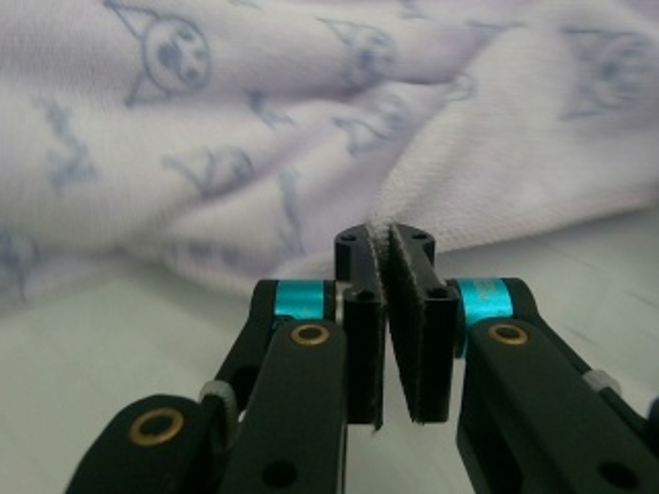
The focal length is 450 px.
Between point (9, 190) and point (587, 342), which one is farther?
point (587, 342)

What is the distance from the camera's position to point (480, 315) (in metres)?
0.08

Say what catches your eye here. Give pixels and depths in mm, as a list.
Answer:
- towel [206,124]: 129 mm

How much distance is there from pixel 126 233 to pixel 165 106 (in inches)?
1.46

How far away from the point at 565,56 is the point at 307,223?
89 millimetres

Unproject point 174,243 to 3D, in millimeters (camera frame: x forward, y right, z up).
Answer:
(124, -43, 1)

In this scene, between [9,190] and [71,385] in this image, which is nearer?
[9,190]

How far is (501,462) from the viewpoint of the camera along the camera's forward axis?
0.209 feet

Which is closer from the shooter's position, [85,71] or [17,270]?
[85,71]

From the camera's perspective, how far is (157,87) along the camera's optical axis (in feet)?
0.40

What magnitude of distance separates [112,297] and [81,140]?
0.07 m

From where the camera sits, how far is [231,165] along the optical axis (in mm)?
125

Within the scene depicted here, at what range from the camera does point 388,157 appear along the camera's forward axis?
136 mm

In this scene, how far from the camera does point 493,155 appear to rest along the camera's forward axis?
12.5 centimetres

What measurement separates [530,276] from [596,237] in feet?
0.10

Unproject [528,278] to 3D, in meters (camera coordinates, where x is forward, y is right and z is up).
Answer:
(0.140, 0.063, -0.010)

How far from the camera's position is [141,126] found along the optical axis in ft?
0.39

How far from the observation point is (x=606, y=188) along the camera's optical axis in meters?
0.12
